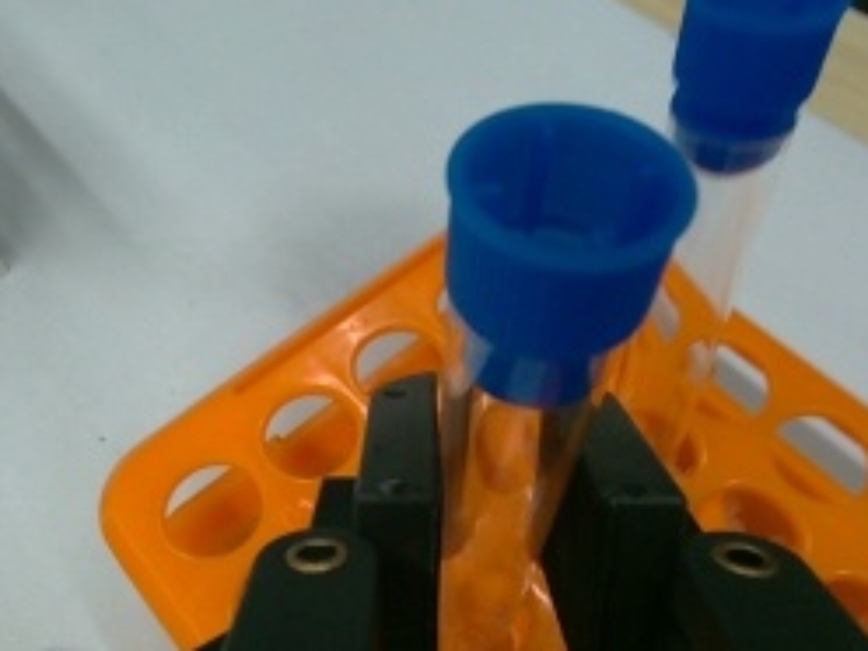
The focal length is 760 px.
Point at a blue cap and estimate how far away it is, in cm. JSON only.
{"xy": [565, 176], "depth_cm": 5.7}
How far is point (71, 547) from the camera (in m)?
0.183
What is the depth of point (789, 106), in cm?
8.4
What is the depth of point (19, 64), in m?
0.278
